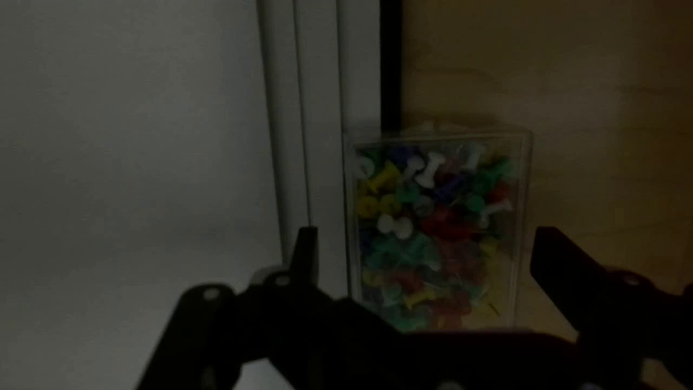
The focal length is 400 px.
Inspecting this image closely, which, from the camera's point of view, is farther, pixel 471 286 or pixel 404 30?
pixel 471 286

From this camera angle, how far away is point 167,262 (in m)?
0.191

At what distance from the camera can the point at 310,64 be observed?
0.162 metres

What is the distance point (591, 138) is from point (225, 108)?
15.3cm

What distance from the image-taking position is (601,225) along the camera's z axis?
177mm

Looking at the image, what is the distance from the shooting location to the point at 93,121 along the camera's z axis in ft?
0.569

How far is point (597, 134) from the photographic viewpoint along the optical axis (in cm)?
16.5

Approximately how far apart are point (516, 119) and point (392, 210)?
6.5 cm

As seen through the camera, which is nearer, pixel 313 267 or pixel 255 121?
pixel 313 267

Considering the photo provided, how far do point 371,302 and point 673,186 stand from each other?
0.457ft

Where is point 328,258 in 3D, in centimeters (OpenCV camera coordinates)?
(-1.0, 2.9, 18.8)

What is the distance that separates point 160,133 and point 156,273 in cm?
7.0

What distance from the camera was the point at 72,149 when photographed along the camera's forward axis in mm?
179

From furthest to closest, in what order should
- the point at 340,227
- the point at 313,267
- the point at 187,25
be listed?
1. the point at 340,227
2. the point at 187,25
3. the point at 313,267

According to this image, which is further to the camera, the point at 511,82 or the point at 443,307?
the point at 443,307

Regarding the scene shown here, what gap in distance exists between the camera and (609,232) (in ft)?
0.581

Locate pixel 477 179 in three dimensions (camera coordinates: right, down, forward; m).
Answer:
(0.055, -0.008, 0.172)

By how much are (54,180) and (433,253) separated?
0.179 meters

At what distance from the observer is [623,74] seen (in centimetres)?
15.6

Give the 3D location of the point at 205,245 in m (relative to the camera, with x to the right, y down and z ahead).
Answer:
(-0.067, 0.023, 0.185)

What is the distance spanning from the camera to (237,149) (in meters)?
0.169

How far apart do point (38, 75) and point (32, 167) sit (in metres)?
0.044

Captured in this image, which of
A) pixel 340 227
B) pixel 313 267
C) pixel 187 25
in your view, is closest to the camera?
pixel 313 267
